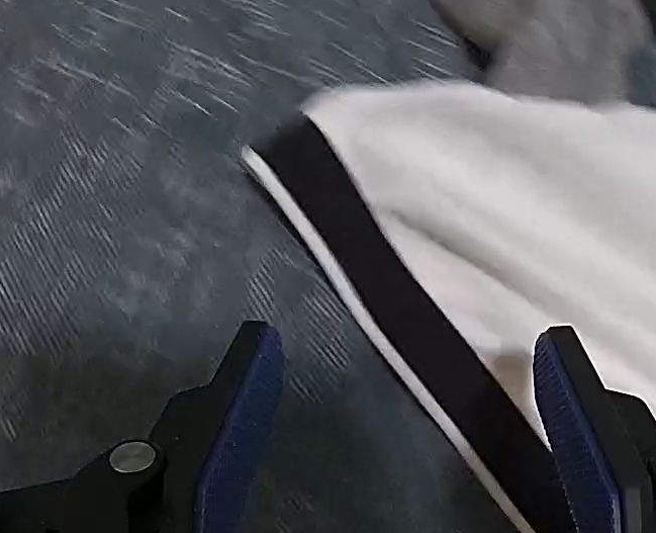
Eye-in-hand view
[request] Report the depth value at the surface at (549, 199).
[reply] 15.1 centimetres
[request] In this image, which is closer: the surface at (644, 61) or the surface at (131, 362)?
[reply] The surface at (131, 362)
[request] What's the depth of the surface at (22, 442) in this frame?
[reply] 11.7 centimetres
